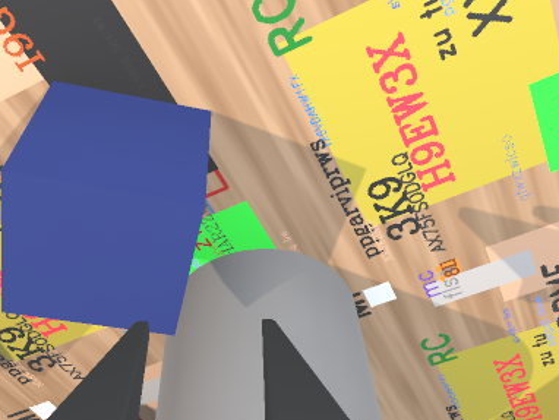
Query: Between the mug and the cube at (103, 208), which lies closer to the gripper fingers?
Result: The cube
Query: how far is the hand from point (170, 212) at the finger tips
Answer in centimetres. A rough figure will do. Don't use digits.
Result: Five centimetres
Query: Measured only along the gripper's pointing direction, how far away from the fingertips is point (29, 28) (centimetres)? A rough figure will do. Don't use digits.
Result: Ten centimetres
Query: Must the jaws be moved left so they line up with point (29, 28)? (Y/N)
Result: Y
